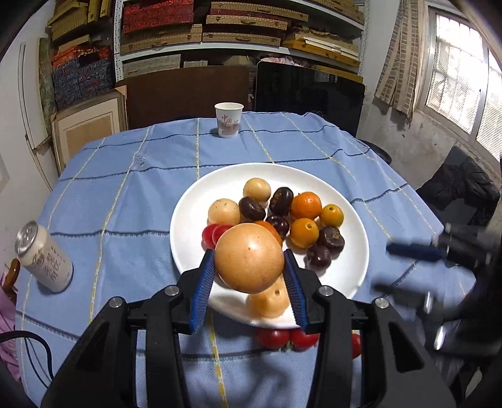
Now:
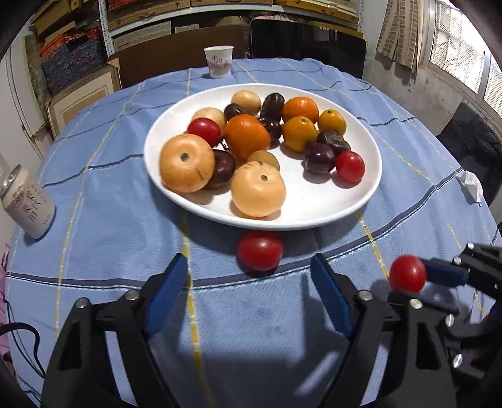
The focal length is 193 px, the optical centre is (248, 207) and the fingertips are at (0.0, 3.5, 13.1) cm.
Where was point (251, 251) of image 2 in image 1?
[265, 338]
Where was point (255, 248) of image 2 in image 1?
[269, 336]
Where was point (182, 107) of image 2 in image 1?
[198, 190]
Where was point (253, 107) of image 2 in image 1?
[264, 196]
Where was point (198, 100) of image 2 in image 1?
[212, 180]
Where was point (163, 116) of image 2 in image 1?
[183, 199]
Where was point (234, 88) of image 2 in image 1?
[245, 167]
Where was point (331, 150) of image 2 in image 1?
[329, 250]
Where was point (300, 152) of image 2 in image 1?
[303, 248]
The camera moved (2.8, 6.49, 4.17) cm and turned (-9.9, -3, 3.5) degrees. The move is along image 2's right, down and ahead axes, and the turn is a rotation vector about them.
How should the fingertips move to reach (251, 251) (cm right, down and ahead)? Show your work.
In image 1: (265, 338)
Lens distortion: too large to triangulate
Estimated depth: about 12.4 cm
Right of the camera = (x - centre x) * depth / focal length = (251 - 248) * 12.4 / 193 = 0.2 cm
Down from the camera = (y - centre y) * depth / focal length = (251 - 207) * 12.4 / 193 = 2.8 cm
From the fingertips = (right, down, depth) - fingertips = (0.2, 2.8, 12.4) - (0.0, 3.5, 13.1) = (0.2, -0.7, -0.7) cm
If I closed now, would that point be between the fingertips? yes
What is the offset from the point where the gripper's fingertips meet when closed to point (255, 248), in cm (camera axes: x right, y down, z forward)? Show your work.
In image 1: (269, 336)
Lens distortion: too large to triangulate
Estimated depth: about 12.3 cm
Right of the camera = (x - centre x) * depth / focal length = (255 - 248) * 12.3 / 193 = 0.4 cm
Down from the camera = (y - centre y) * depth / focal length = (248 - 207) * 12.3 / 193 = 2.6 cm
From the fingertips = (right, down, depth) - fingertips = (0.4, 2.6, 12.3) - (0.0, 3.5, 13.1) = (0.4, -0.9, -0.8) cm
If I closed now, would that point be between the fingertips? maybe
